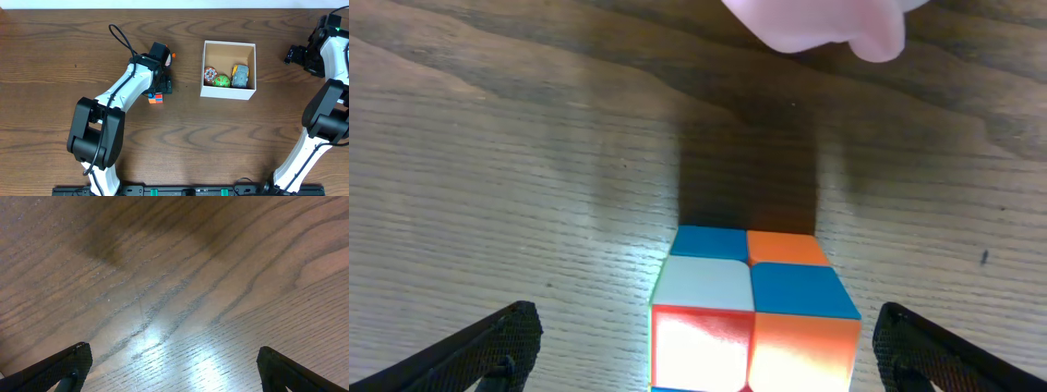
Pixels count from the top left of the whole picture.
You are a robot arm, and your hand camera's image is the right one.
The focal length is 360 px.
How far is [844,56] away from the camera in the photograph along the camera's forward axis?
11.0cm

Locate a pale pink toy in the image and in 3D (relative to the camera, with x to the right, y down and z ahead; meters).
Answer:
(818,22), at (0.026, -0.039, 0.079)

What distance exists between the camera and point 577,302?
0.467 feet

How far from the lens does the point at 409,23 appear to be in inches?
4.56

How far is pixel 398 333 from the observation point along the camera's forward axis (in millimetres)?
153

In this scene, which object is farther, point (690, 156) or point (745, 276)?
point (690, 156)

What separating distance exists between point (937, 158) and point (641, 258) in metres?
0.11

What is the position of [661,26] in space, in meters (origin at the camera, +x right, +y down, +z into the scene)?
(-0.012, -0.054, 0.111)

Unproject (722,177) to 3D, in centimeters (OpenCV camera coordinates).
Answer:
(0.8, -0.7, 12.4)

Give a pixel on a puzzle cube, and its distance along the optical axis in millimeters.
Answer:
(752,316), 82 millimeters

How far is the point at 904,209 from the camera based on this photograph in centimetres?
12.3

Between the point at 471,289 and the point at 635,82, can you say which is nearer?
the point at 635,82

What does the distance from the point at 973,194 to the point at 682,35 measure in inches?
4.39

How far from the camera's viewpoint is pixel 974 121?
0.11 metres

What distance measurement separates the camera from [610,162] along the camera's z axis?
12.5cm

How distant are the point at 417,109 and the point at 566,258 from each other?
0.243ft

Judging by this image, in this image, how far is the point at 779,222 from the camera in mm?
127

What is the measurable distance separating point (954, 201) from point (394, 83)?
19.8cm

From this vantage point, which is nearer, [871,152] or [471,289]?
[871,152]
